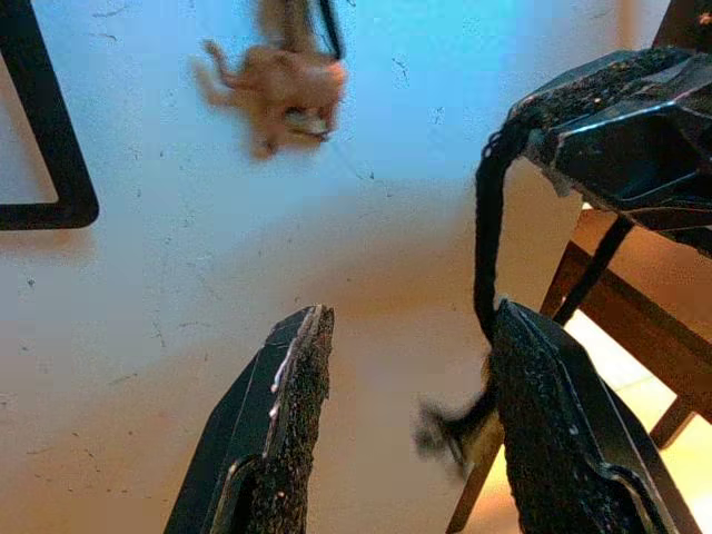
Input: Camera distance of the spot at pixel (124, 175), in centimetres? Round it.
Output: 14 centimetres
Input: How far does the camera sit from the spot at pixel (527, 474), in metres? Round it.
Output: 0.08 metres
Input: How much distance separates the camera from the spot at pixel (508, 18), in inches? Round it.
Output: 6 inches
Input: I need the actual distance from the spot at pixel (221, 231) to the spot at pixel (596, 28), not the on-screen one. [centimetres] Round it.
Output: 16 centimetres
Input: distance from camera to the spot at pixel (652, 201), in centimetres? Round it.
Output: 9 centimetres
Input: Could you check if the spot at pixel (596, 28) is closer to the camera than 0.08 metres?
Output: no
